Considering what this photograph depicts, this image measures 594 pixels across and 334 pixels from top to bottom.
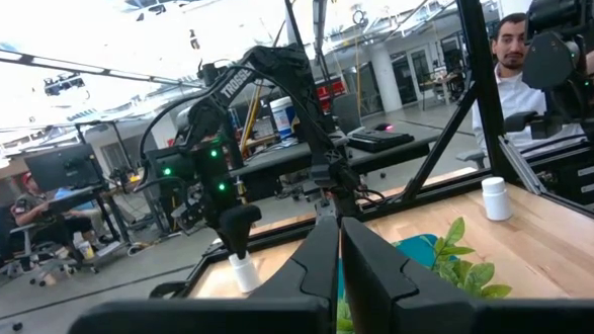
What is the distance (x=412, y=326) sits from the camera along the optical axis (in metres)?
0.05

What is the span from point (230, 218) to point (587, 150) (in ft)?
2.68

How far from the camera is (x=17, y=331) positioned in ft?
9.15

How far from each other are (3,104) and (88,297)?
2.64 metres

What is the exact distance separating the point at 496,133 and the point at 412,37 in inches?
162.75

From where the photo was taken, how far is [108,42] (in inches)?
153.65

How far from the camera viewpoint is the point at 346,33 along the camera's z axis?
4388 millimetres

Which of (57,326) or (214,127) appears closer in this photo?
(214,127)

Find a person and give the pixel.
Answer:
(514, 75)

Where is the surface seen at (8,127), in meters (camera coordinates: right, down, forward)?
(-3.433, -0.474, 4.009)

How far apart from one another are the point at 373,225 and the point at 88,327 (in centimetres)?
73.6

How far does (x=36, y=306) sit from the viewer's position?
3.17 m

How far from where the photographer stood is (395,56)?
4.43m

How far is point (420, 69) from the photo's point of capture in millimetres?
4435

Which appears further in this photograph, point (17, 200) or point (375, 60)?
point (375, 60)

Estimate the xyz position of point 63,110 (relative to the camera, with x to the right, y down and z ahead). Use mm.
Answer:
(-2956, -709, 4237)

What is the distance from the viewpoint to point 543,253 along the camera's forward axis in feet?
1.50

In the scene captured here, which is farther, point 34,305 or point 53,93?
point 53,93
